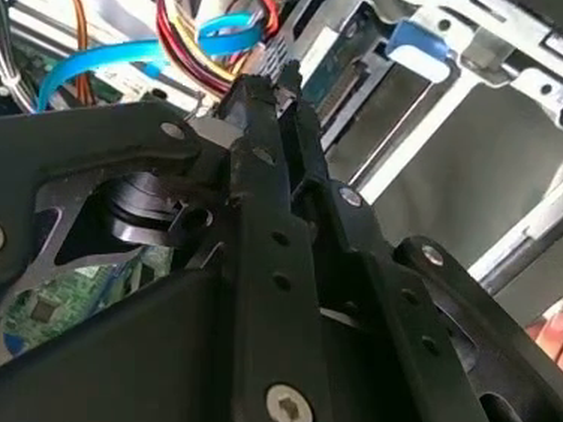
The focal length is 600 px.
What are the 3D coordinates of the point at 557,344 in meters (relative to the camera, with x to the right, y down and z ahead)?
(0.184, 0.089, 0.423)

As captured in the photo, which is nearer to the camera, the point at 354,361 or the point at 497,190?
the point at 354,361

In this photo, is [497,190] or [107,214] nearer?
[107,214]

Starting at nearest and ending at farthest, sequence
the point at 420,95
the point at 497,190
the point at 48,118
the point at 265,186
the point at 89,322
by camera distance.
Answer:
the point at 89,322
the point at 48,118
the point at 265,186
the point at 420,95
the point at 497,190

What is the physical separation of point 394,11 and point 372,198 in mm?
60

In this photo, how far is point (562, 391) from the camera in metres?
0.101

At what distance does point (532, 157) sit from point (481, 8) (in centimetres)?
8.8

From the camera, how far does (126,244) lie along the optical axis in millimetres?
109

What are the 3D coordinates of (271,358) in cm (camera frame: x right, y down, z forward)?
(-0.1, 1.7, 7.0)

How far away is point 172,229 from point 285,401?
5.2 centimetres

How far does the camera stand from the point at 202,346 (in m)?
0.076

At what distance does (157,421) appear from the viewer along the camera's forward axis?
0.210 ft

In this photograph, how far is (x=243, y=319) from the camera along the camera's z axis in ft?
0.243

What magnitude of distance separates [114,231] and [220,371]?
0.046 metres

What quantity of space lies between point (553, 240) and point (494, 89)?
93 millimetres

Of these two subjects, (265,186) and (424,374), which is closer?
(424,374)

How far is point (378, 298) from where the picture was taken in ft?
0.311

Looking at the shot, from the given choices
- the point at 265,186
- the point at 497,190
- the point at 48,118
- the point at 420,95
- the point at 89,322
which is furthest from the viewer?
the point at 497,190

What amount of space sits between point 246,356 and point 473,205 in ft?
0.626

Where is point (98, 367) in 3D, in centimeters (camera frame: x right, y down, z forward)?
(-2.0, 1.7, 6.6)

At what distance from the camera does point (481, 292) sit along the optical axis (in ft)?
0.398

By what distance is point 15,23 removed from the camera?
0.297m

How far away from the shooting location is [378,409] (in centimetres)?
8.2
